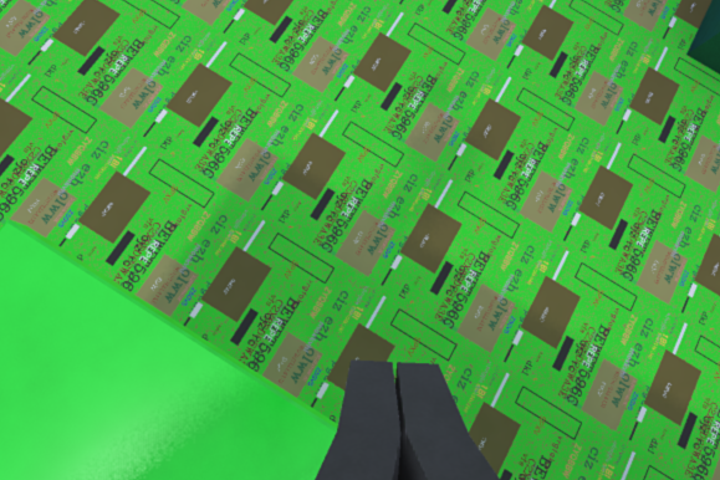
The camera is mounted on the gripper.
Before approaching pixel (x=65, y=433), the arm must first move 17.3cm left and 14.3cm down.
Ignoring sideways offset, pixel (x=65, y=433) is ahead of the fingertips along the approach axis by 17.6cm.
